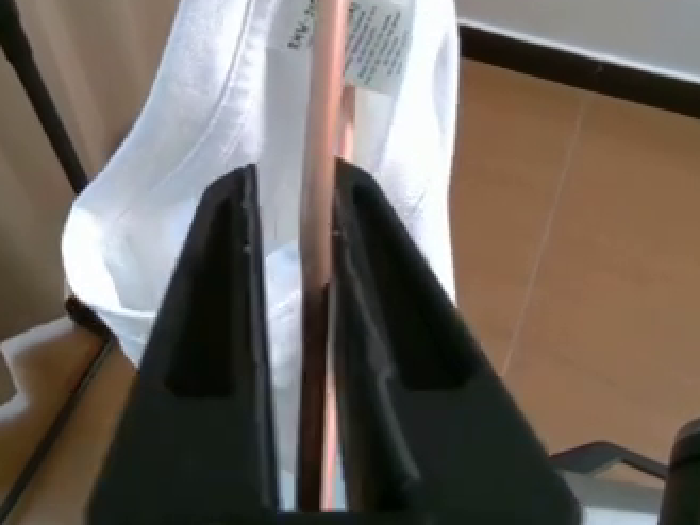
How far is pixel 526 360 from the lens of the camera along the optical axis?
123.0cm

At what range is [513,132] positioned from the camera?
4.856 ft

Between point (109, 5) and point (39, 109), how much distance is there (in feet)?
1.45

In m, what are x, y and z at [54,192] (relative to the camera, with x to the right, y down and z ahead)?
(-0.490, -0.115, 1.085)

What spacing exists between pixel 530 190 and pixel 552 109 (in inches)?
8.72

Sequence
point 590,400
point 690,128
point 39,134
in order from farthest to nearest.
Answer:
point 690,128 → point 590,400 → point 39,134

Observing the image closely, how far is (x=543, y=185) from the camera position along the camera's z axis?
1413 millimetres

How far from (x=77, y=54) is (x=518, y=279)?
85.0 centimetres

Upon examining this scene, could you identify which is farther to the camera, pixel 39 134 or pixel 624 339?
pixel 624 339

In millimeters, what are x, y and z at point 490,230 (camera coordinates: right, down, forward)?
(256, -63, 1361)

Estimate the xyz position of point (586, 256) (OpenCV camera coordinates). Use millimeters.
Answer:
(416, -15, 1332)

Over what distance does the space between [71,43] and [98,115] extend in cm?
16.4

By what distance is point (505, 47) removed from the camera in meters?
1.49

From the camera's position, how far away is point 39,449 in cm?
114.7

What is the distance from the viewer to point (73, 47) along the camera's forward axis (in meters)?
0.98

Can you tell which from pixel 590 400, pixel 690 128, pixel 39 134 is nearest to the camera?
pixel 39 134

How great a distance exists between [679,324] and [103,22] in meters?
1.07

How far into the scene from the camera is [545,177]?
142.2 centimetres

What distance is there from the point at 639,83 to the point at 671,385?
1.978ft

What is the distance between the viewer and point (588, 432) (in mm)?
1170

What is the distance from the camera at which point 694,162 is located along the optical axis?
1.44 meters

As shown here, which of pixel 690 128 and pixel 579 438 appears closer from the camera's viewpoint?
pixel 579 438
